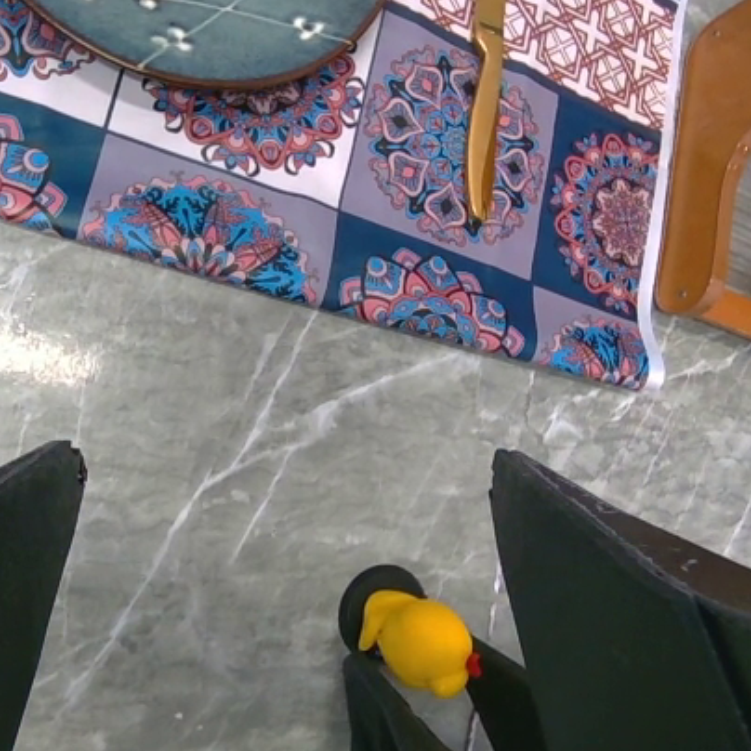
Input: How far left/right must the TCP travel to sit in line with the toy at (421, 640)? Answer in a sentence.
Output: The left/right gap between the gripper fingers and the toy at (421, 640) measures 50mm to the right.
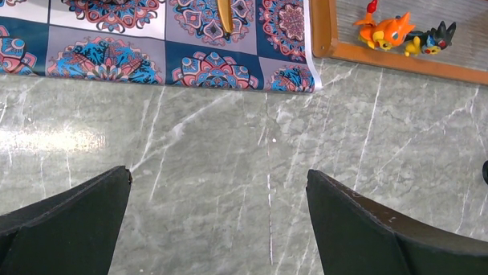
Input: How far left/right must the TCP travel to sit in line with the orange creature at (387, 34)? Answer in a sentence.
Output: The left/right gap between the gripper fingers and the orange creature at (387, 34) measures 200mm to the right.
